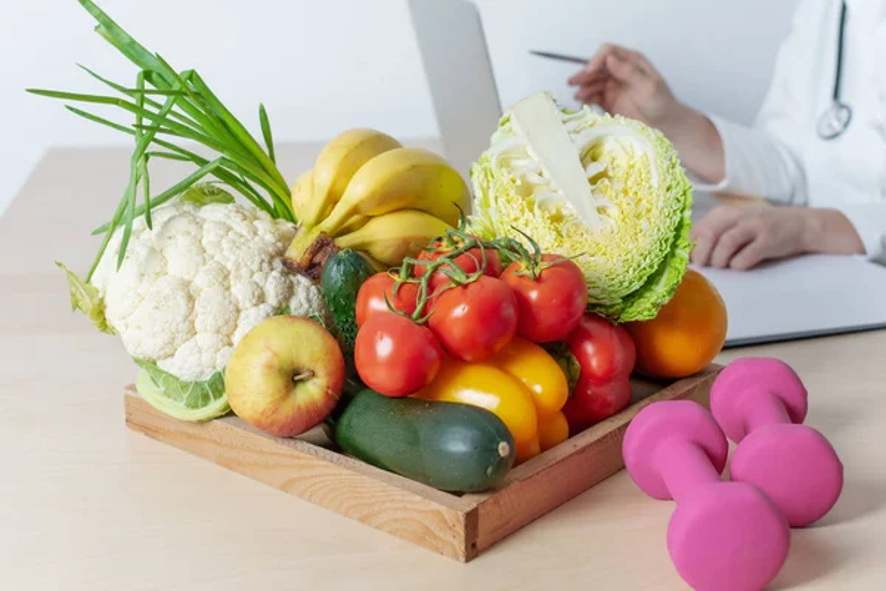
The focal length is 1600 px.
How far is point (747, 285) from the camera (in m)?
1.498
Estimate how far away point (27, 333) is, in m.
1.496
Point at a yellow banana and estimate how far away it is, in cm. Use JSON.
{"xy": [400, 188], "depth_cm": 127.9}
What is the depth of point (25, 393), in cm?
133.3
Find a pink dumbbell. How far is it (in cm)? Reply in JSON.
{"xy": [775, 438], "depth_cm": 103.2}
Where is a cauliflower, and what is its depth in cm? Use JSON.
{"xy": [198, 284], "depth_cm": 119.3}
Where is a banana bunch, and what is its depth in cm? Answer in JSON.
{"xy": [372, 201], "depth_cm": 127.0}
